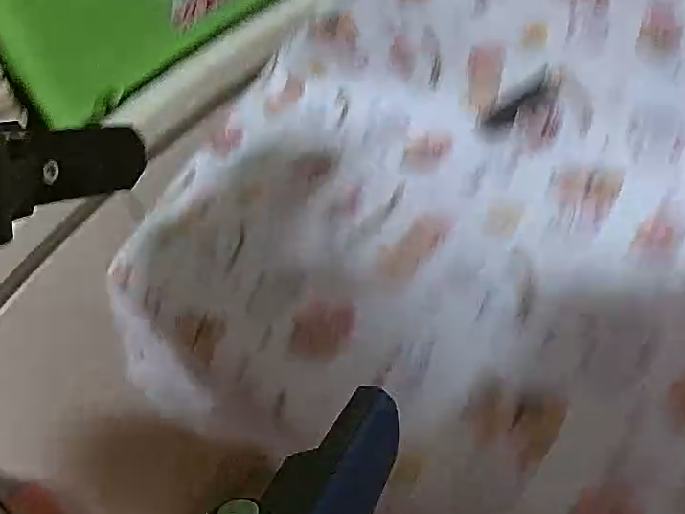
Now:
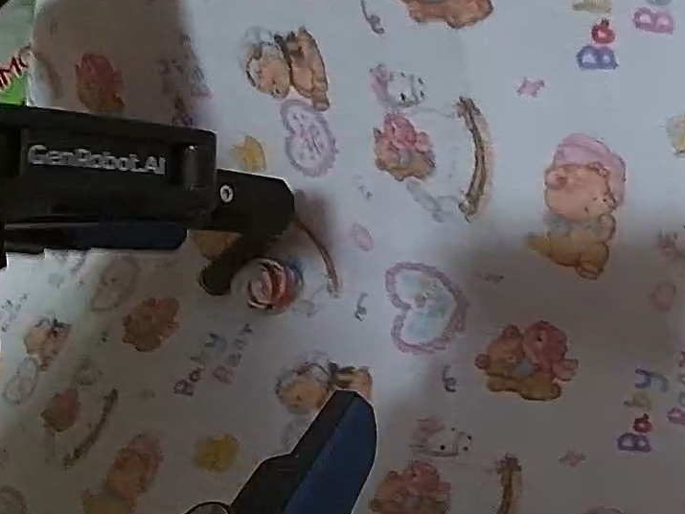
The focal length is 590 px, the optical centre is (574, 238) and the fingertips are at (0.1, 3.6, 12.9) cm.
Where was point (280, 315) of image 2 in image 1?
[543, 144]
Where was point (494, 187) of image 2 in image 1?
out of view
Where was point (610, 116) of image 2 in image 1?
out of view
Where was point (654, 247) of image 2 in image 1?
out of view
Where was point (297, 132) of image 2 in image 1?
[580, 20]
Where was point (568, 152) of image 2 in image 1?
out of view
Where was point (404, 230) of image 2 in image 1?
[648, 86]
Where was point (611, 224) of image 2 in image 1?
out of view
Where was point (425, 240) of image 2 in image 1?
[663, 92]
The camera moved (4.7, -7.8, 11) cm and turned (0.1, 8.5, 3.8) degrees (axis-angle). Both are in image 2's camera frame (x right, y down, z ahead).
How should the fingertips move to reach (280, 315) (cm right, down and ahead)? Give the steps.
In image 1: (543, 144)
Lens distortion: too large to triangulate
Estimated depth: about 20.8 cm
Right of the camera: about -11.4 cm
Down from the camera: about 3.0 cm
Offset = (right, down, depth) - fingertips = (-11.4, 3.0, 20.8) - (0.1, 3.6, 12.9) = (-11.5, -0.6, 7.9) cm
Between the fingers? no
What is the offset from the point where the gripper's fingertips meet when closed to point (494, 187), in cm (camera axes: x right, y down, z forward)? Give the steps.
In image 1: out of view, so can't triangulate
Estimated depth: about 17.3 cm
Right of the camera = (x - centre x) * depth / focal length = (494 - 574) * 17.3 / 590 = -2.3 cm
Down from the camera = (y - centre y) * depth / focal length = (187 - 238) * 17.3 / 590 = -1.5 cm
Offset = (right, down, depth) - fingertips = (-2.3, -1.5, 17.3) - (0.1, 3.6, 12.9) = (-2.4, -5.1, 4.4) cm
Between the fingers? no
